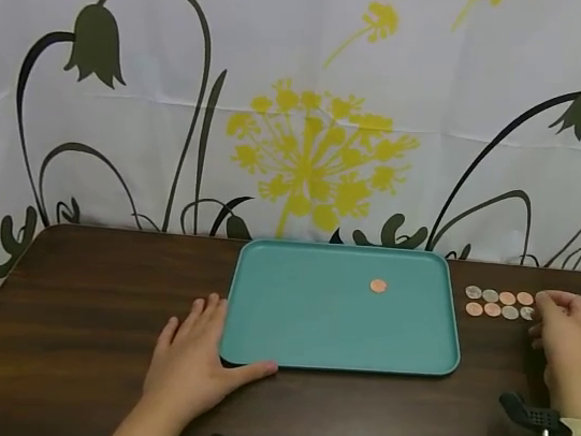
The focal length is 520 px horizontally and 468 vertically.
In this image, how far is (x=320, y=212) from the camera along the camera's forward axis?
778 mm

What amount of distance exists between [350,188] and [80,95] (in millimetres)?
366

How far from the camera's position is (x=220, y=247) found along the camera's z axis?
0.827 m

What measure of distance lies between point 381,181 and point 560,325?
0.311 metres

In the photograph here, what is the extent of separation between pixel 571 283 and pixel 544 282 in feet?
0.146

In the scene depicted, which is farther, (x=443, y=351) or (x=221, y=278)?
(x=221, y=278)

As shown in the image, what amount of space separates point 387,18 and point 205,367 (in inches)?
18.57

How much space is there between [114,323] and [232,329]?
0.150 meters

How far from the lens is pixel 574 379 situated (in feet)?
1.787

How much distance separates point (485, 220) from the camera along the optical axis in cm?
76.1

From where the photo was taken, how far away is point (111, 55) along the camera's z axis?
65.2 centimetres

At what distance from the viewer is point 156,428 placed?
53.2 centimetres

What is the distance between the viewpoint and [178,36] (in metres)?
0.627

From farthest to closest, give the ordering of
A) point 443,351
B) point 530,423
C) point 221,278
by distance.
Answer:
point 221,278 > point 443,351 > point 530,423

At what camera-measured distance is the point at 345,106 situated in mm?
647

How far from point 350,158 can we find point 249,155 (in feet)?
0.451

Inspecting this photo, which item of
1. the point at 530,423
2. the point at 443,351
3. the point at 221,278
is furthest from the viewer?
the point at 221,278

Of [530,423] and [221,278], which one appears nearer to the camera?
[530,423]

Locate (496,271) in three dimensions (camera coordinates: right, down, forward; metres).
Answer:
(0.325, 0.095, 0.792)

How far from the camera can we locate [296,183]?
74.8 cm

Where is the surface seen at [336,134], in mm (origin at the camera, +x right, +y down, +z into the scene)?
(61, -121, 682)

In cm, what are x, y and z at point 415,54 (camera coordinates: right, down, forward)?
(14.6, -21.3, 59.6)
